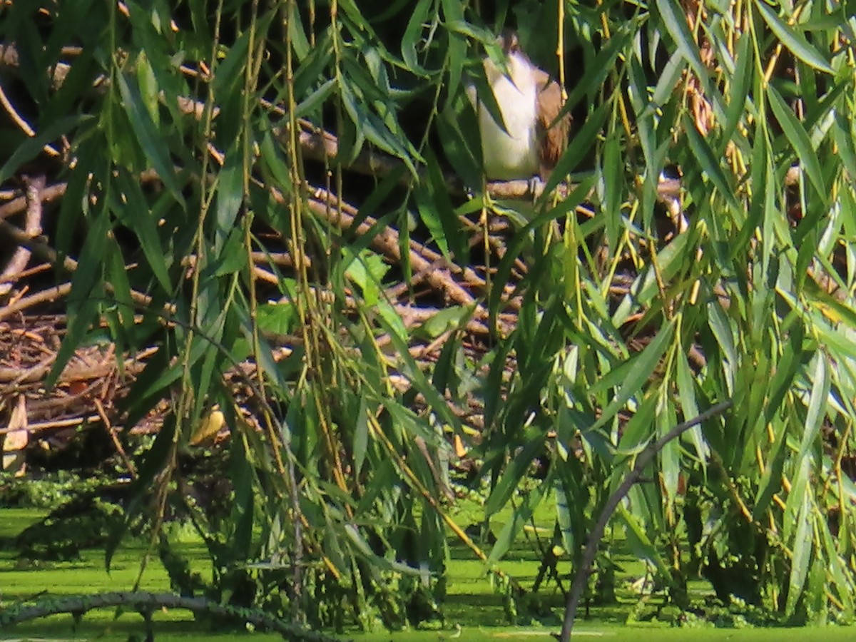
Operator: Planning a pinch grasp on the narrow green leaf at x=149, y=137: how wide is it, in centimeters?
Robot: approximately 2 centimetres
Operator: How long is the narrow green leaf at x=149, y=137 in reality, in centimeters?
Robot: approximately 11 centimetres
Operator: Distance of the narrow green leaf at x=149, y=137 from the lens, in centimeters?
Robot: approximately 170 centimetres
